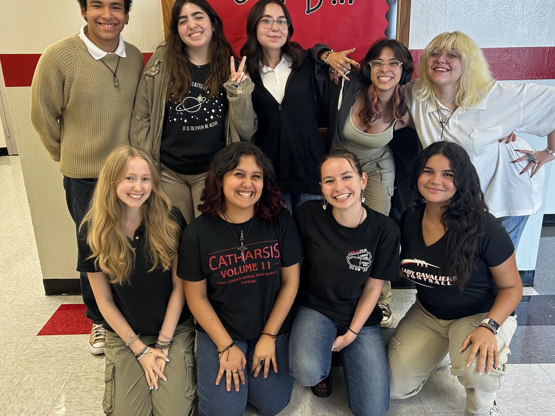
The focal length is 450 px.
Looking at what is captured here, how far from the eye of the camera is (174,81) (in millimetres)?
2026

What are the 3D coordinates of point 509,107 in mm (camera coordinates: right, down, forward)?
(1060, -459, 2030)

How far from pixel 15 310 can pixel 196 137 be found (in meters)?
1.59

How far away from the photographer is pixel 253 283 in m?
1.82

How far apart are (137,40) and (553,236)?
3.28 meters

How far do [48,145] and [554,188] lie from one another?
361 cm

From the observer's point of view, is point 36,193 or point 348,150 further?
point 36,193

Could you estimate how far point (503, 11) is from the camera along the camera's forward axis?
2346mm

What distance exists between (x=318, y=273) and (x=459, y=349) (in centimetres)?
61

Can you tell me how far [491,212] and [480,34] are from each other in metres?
0.98

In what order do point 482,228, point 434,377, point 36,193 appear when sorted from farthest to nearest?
point 36,193 > point 434,377 > point 482,228

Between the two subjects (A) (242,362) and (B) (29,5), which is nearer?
(A) (242,362)

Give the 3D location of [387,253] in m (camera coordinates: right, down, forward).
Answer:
(0.45, 0.18, 1.83)

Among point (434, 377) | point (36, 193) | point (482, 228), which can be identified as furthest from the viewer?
point (36, 193)

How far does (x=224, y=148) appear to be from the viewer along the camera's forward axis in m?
1.78

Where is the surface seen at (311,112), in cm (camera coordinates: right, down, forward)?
(16, -44, 210)

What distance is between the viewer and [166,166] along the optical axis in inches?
83.4

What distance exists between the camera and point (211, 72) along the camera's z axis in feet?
6.70

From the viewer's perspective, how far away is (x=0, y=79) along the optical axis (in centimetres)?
595

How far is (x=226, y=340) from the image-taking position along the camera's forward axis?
1813 mm

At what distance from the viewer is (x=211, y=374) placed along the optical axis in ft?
5.92

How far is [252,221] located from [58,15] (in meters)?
1.54

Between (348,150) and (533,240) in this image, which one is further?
(533,240)
